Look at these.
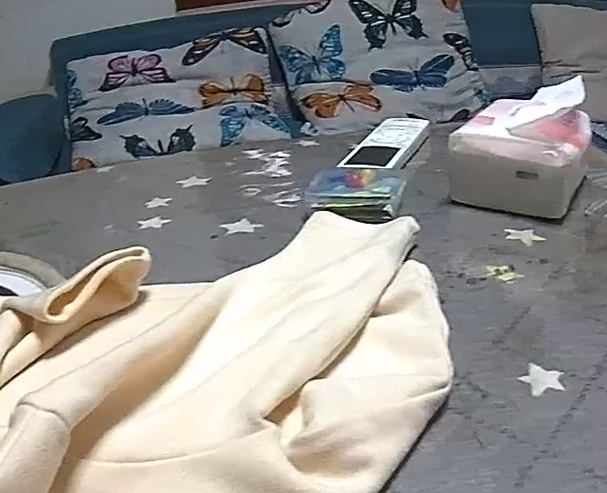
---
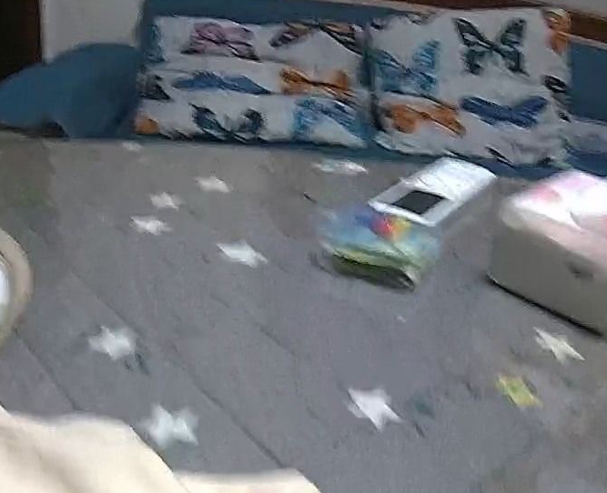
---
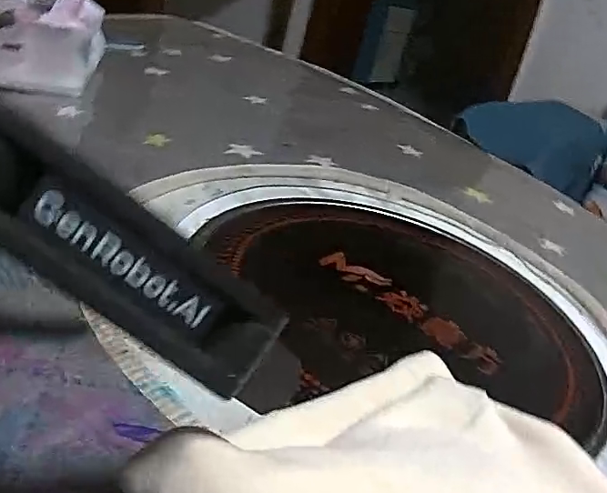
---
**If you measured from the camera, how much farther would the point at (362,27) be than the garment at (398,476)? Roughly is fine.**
2.68 m farther.

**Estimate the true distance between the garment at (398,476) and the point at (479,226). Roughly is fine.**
About 0.31 m, straight-line.

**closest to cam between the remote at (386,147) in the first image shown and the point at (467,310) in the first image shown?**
The point at (467,310) in the first image shown is nearer.

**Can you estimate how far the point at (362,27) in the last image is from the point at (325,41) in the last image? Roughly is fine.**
Approximately 0.27 m.

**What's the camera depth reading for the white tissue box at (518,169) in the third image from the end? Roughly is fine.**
About 0.46 m from the camera.

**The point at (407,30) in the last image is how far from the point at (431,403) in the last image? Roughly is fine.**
My estimate is 3.71 m.

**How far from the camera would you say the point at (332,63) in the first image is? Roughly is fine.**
About 2.02 m from the camera.

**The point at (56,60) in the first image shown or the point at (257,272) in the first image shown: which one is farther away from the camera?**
The point at (56,60) in the first image shown is farther.

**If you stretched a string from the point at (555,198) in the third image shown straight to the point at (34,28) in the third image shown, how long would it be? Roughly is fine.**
Around 0.47 m, point to point.

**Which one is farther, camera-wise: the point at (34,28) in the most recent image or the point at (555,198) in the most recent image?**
That would be the point at (555,198) in the most recent image.

